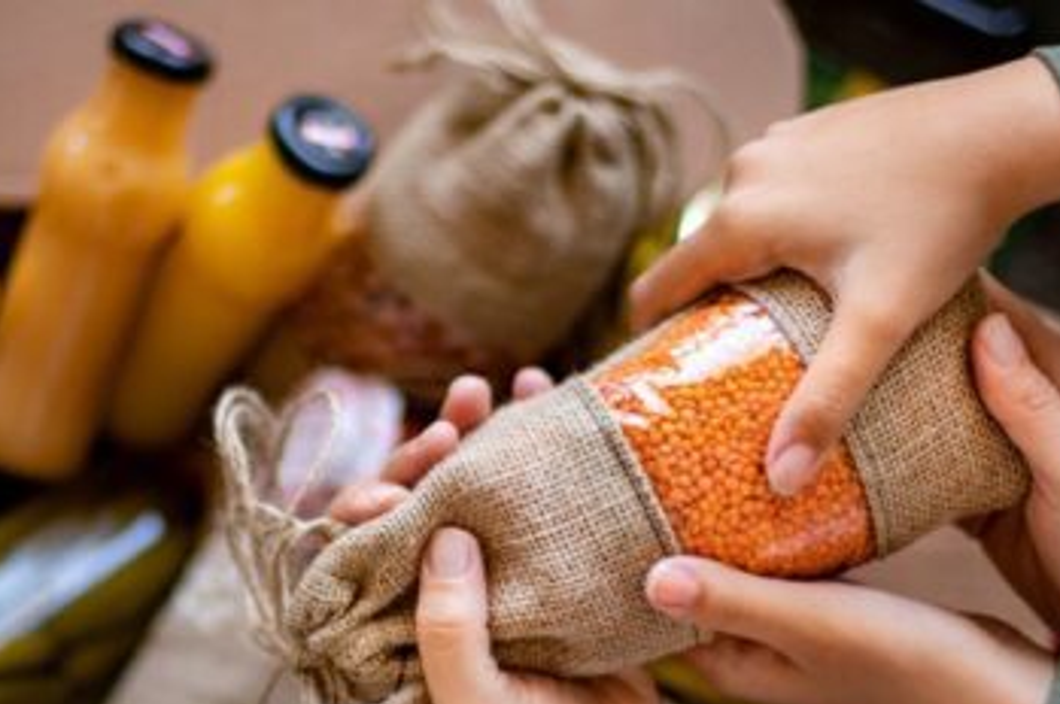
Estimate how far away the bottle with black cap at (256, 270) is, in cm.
64.7
